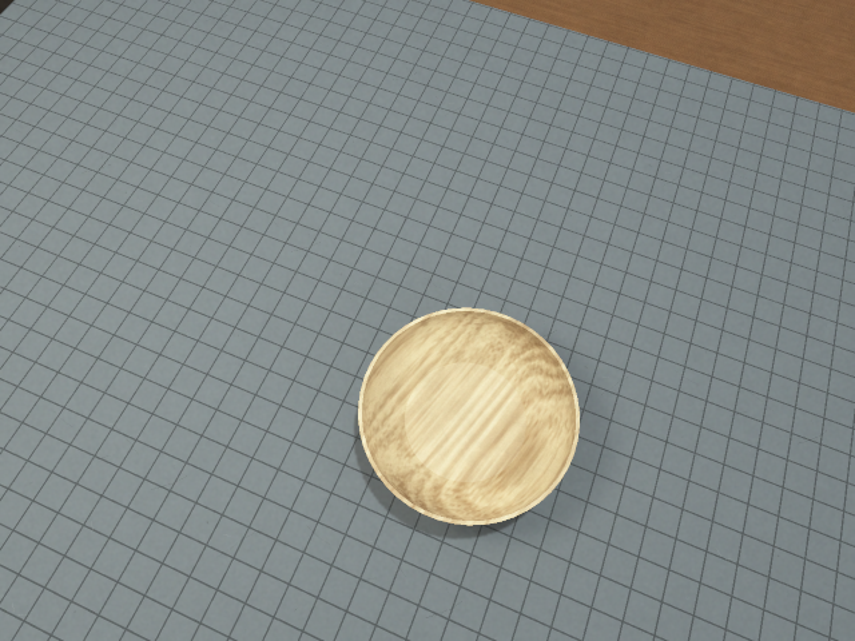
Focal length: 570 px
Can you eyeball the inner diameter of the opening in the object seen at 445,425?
12 centimetres
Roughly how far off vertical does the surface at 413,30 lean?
90 degrees
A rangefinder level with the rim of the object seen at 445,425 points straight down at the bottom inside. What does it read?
3 centimetres
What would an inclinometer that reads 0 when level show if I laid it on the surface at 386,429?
37 degrees
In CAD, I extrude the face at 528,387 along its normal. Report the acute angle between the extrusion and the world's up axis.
32 degrees
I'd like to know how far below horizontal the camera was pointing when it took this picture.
66 degrees
